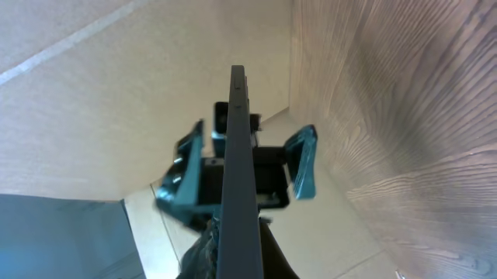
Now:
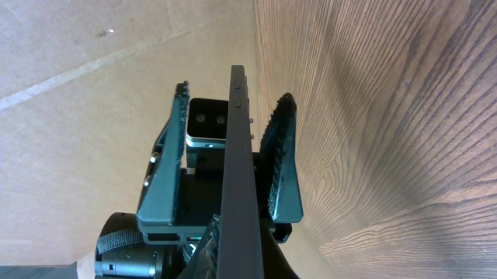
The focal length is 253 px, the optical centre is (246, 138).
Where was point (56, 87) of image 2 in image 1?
[93, 35]
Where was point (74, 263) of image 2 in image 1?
[122, 199]
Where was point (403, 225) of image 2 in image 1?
[443, 173]
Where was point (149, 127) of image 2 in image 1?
[182, 74]
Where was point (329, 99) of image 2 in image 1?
[376, 39]
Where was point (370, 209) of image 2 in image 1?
[408, 156]
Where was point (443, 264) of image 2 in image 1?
[482, 210]
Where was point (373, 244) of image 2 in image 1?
[406, 190]
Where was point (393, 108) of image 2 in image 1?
[456, 47]
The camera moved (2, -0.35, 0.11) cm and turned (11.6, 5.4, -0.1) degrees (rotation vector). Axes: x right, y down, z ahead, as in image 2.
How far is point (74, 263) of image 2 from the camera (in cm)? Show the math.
Same point in image 1: (122, 199)
Lens distortion: small
Without the rotation = (122, 199) rotated by (-11.6, -5.4, 0.1) degrees = (80, 262)
Parallax in x = 80 − 74 = 6 px, too small to triangulate
Estimated depth ≈ 88.8 cm
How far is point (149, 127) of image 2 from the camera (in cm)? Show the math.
Same point in image 1: (182, 74)
Lens distortion: small
Without the rotation = (182, 74) rotated by (-11.6, -5.4, 0.1) degrees = (158, 125)
Parallax in x = 158 − 149 = 9 px, too small to triangulate
Estimated depth ≈ 52.8 cm
